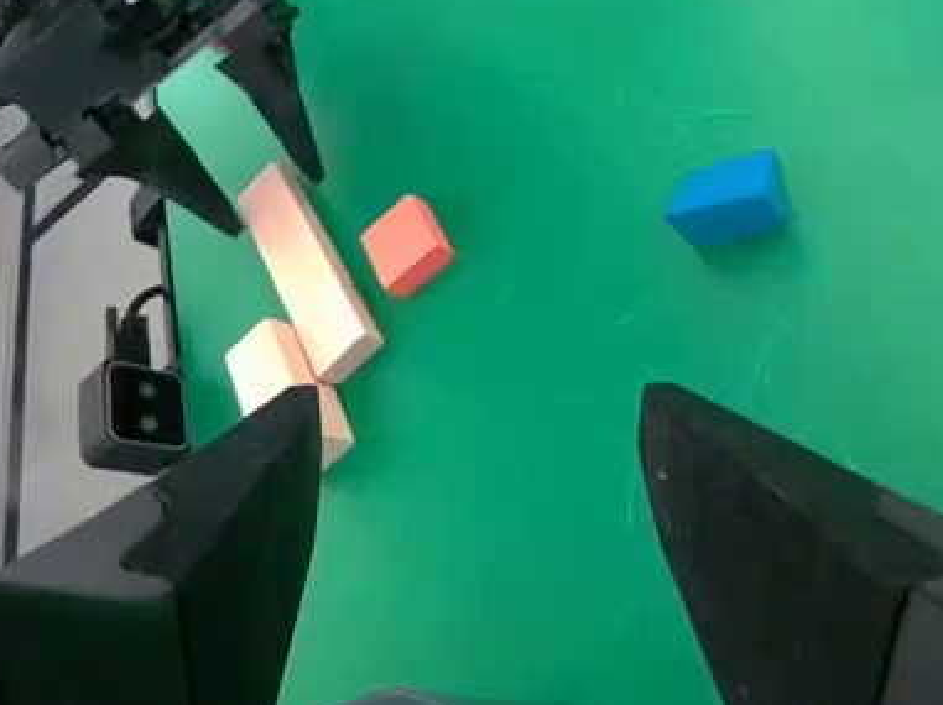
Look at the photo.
> In this image, is the red block at 409,251 less than 0.37 m from the tips of the fingers?
Yep
> In this image, is the blue block at 728,199 less than 0.4 m from the tips of the fingers?
Yep
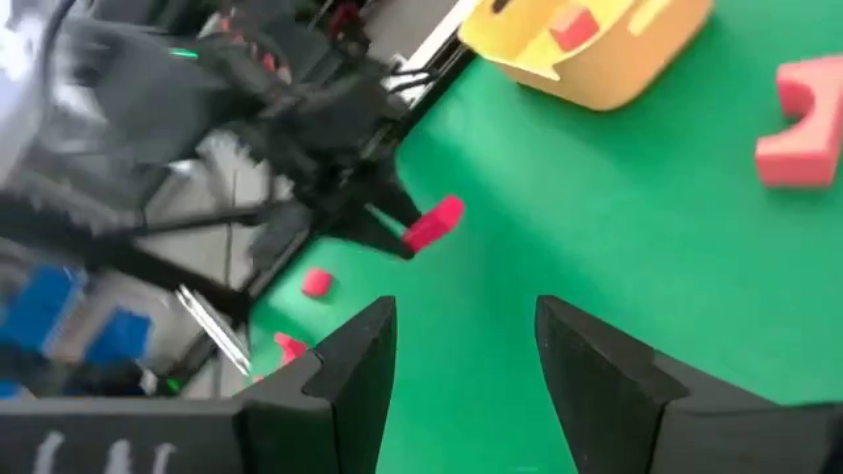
> In this image, is the red block at 797,153 less than 0.49 m from the tips of the fingers?
Yep
